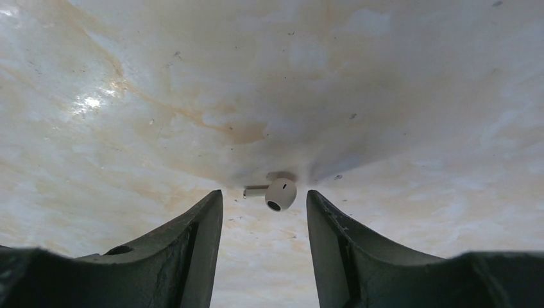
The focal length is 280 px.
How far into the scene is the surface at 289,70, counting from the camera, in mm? 98 millimeters, roughly.
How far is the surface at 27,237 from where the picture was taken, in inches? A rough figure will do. Estimated at 9 inches.
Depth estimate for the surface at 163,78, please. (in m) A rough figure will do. Close to 0.10 meters.
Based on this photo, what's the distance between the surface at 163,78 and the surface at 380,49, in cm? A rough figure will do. The distance is about 8 centimeters.
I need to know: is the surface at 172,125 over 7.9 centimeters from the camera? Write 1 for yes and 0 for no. 1
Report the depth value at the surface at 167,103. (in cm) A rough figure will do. The surface at 167,103 sits about 11 centimeters away.
